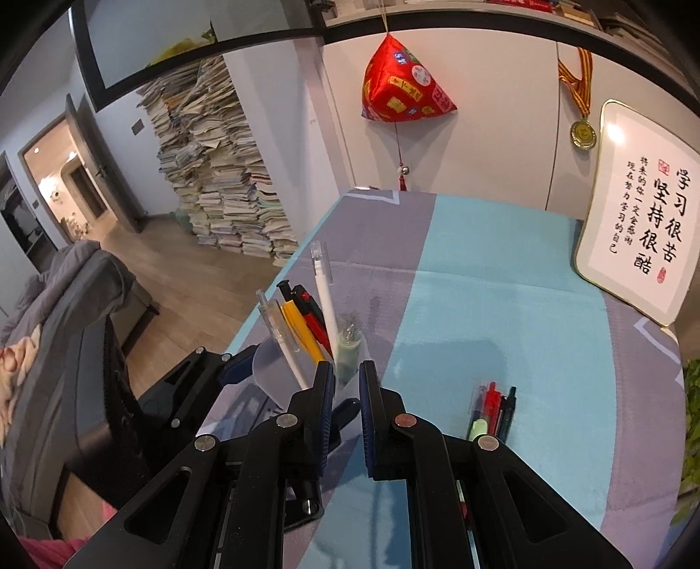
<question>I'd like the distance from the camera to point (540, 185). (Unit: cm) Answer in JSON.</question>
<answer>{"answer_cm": 46.2}</answer>
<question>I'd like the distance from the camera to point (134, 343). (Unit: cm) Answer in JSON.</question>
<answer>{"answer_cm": 110.6}</answer>
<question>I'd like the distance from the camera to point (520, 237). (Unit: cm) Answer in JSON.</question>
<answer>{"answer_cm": 31.2}</answer>
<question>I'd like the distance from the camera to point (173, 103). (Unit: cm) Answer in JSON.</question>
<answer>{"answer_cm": 75.6}</answer>
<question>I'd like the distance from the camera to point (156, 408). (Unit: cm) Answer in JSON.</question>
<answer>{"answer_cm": 13.2}</answer>
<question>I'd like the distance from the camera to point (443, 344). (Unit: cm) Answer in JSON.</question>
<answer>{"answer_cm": 24.6}</answer>
